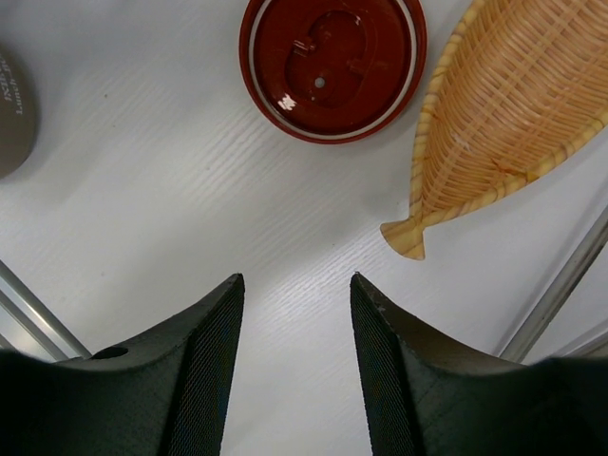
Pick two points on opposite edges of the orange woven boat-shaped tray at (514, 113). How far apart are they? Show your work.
Real span: about 9.5 cm
Edges: (424, 101), (574, 151)
Span in the image = sqrt((574 - 424)^2 + (151 - 101)^2) = 158 px
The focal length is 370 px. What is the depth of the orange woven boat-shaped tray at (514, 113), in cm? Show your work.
Depth = focal length * real span / span in the image = 370 * 9.5 / 158 = 22.2 cm
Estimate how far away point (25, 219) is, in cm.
28.4
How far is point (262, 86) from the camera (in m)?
0.25
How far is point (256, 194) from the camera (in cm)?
26.9
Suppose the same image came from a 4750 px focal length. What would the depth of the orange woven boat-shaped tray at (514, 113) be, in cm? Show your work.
Depth = focal length * real span / span in the image = 4750 * 9.5 / 158 = 285.6 cm
